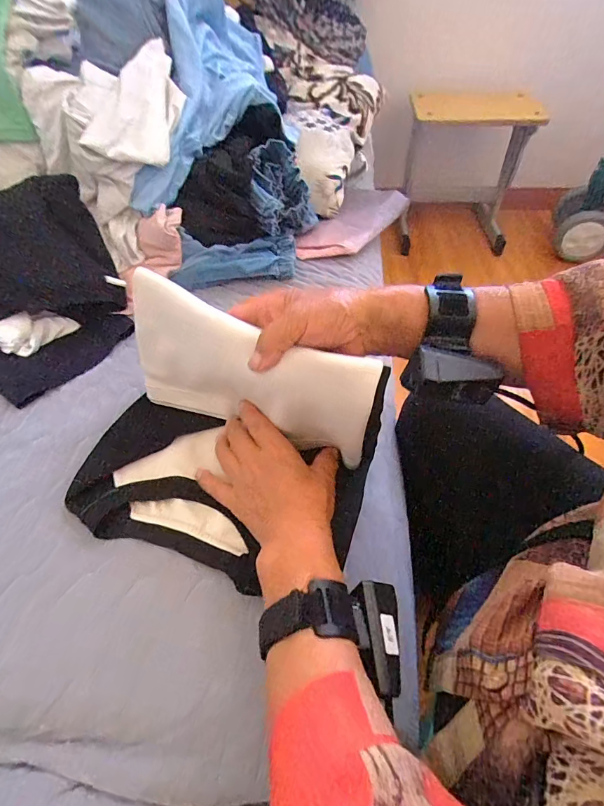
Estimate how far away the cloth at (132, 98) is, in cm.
51.4
